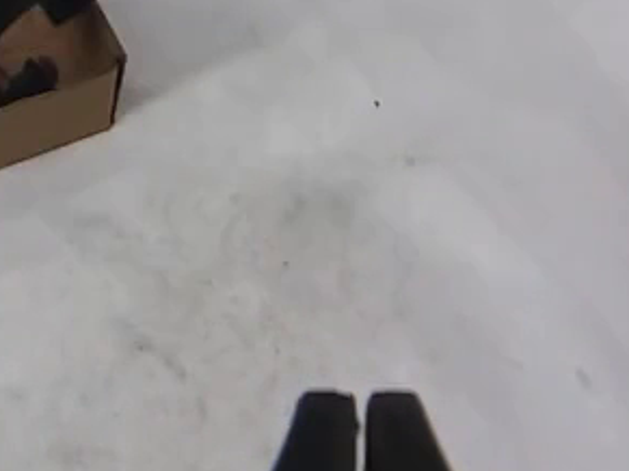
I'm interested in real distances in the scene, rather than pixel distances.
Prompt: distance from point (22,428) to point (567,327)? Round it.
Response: 26 cm

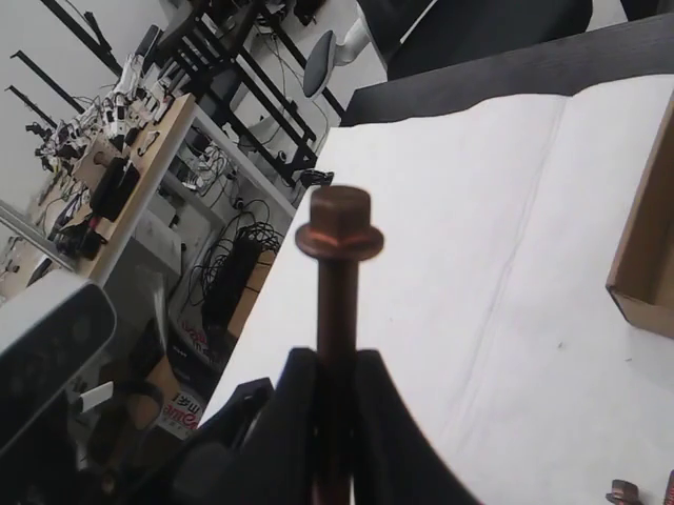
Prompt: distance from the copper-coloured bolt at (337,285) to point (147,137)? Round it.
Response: 131 cm

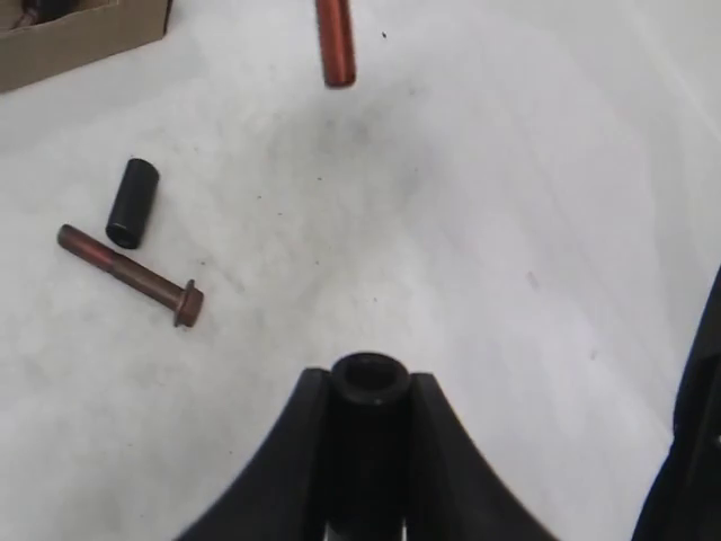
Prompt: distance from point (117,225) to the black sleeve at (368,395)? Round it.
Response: 19 cm

